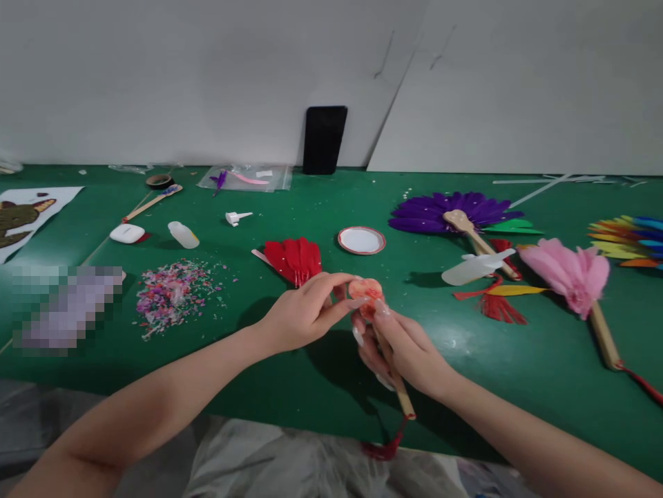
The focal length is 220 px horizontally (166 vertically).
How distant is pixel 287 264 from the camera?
12.37 inches

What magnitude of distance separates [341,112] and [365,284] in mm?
427

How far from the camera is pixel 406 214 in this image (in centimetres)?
44.3

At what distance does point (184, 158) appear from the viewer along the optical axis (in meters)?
0.47

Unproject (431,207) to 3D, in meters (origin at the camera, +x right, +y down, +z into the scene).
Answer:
(0.167, -0.097, 0.443)

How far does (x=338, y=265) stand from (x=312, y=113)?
38.0 cm

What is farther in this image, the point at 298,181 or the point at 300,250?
the point at 298,181

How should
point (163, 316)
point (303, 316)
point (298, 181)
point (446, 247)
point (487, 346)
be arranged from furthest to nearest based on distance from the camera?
point (298, 181)
point (446, 247)
point (487, 346)
point (163, 316)
point (303, 316)

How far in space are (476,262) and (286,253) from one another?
235 mm

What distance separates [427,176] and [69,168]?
936 mm

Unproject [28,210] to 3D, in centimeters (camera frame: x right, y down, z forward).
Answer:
(-67.0, -11.6, 32.9)

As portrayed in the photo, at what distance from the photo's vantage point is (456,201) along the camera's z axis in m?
0.45

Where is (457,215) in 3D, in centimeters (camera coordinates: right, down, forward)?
(19.5, -7.2, 42.2)

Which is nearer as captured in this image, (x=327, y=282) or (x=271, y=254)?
(x=327, y=282)

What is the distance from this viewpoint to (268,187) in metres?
0.47

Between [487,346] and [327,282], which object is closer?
[327,282]

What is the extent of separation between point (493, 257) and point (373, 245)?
0.453ft

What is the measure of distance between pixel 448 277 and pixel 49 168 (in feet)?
3.31

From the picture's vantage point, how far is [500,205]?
0.46 meters

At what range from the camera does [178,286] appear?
0.28 meters

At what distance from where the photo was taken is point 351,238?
0.38m

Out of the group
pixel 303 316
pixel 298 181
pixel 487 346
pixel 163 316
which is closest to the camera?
pixel 303 316

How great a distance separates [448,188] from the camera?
1.749ft
